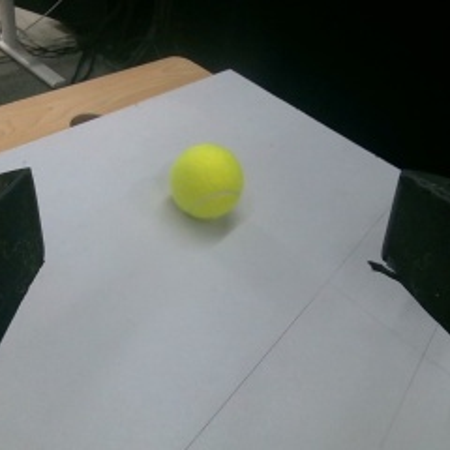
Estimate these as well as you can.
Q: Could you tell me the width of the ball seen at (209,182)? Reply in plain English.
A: Maybe 63 millimeters.
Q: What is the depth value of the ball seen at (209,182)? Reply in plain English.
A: Somewhere near 339 millimeters.
